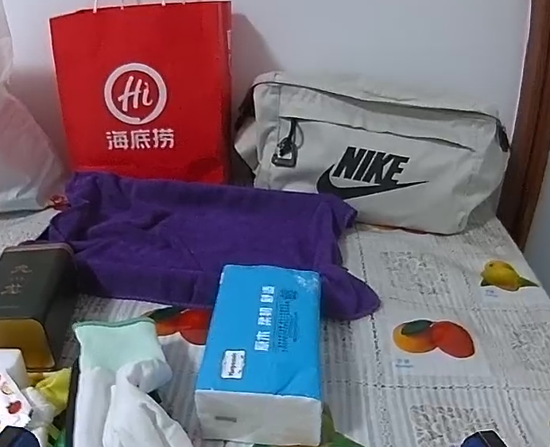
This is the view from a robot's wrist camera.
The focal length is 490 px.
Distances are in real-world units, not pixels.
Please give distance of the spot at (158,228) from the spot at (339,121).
269 millimetres
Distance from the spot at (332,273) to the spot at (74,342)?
258 millimetres
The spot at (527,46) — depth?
711 millimetres
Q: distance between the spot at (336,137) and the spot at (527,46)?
407 millimetres
